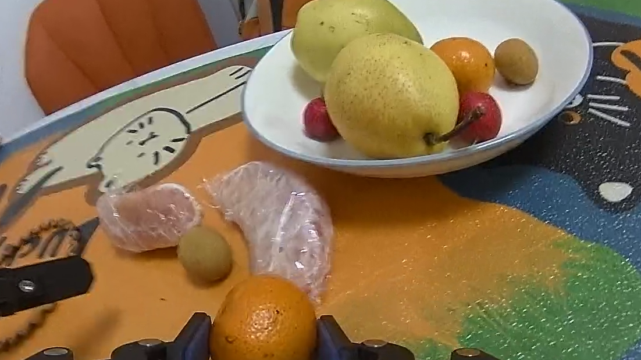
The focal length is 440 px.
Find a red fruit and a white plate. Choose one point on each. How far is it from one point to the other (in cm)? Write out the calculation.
Red fruit: at (319, 128), depth ≈ 23.2 cm
White plate: at (490, 13), depth ≈ 23.7 cm
Difference in the image plane ≈ 14.9 cm
Depth difference = 23.7 - 23.2 = 0.5 cm
Total distance = sqrt(difference in the image plane^2 + depth difference^2) = sqrt(14.9^2 + 0.5^2) = 14.9 cm
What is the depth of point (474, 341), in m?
0.142
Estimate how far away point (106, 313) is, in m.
0.236
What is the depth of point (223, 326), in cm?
13.1
